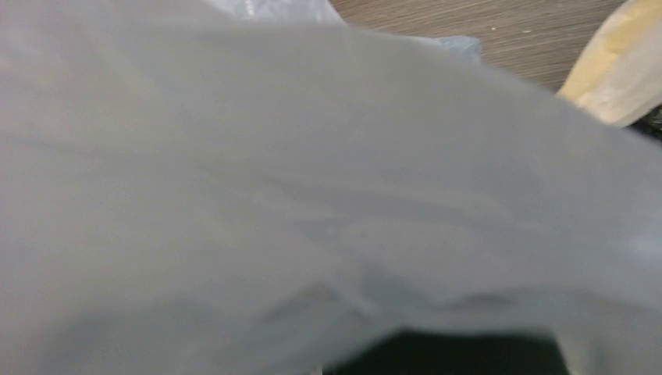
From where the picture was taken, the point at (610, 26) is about 14 centimetres away.
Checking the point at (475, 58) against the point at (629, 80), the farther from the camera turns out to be the point at (475, 58).
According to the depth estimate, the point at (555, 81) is 22 centimetres from the camera.
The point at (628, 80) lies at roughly 16 centimetres from the camera.
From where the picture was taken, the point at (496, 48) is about 24 centimetres away.
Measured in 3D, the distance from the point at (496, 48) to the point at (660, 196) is 13 centimetres.
